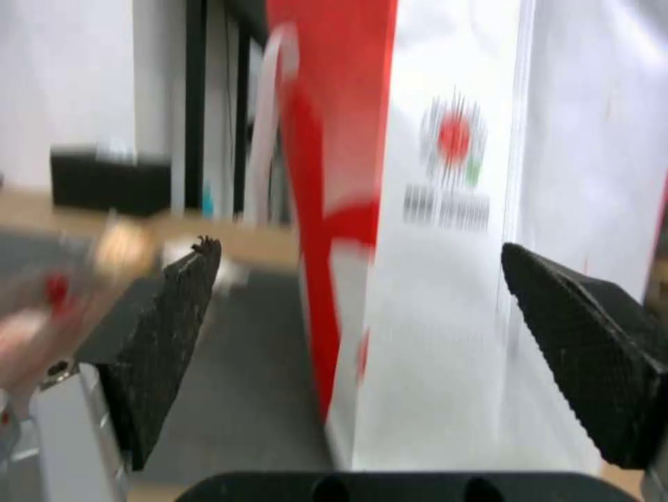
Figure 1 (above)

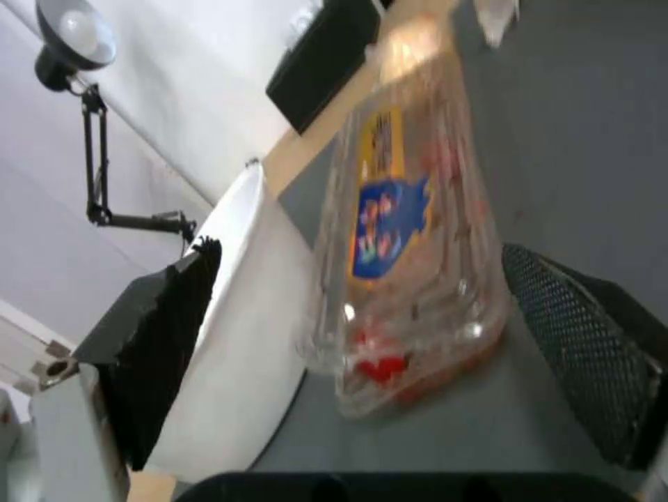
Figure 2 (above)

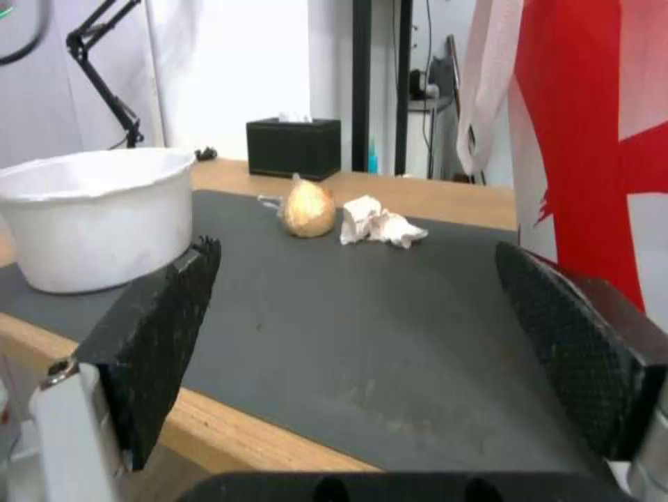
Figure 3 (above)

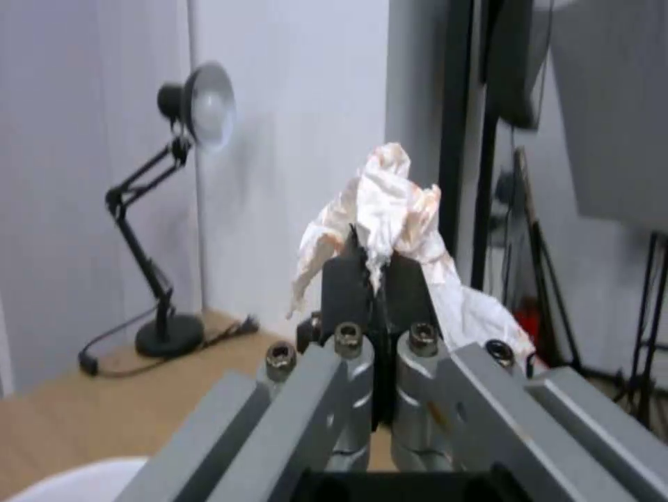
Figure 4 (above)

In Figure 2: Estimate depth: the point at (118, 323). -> 81 mm
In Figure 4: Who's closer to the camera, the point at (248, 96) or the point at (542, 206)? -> the point at (248, 96)
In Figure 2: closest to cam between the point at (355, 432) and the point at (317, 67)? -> the point at (355, 432)
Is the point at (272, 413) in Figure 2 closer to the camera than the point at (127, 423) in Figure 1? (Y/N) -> N
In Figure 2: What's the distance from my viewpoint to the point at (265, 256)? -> 246 mm
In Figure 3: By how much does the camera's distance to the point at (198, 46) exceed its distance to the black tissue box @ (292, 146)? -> 189 mm
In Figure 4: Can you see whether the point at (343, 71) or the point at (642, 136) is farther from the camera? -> the point at (642, 136)
